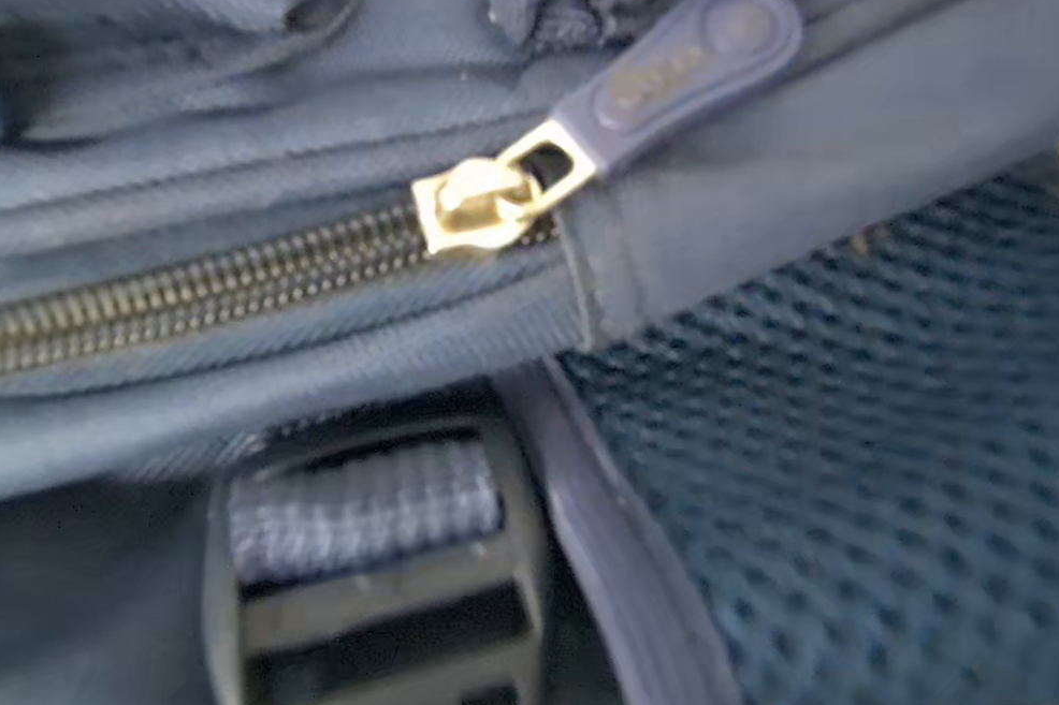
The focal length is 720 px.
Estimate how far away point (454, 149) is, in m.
0.067
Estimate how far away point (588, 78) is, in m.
0.069
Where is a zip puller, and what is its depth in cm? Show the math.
Pixel: (716, 52)
Opposite edges: (421, 228), (791, 0)
Apparent size = sqrt((791 - 421)^2 + (228 - 0)^2) = 435 px
Real size: about 3.9 cm
Distance from the camera = focal length * real size / apparent size = 720 * 3.9 / 435 = 6.5 cm
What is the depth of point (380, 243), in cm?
6.7
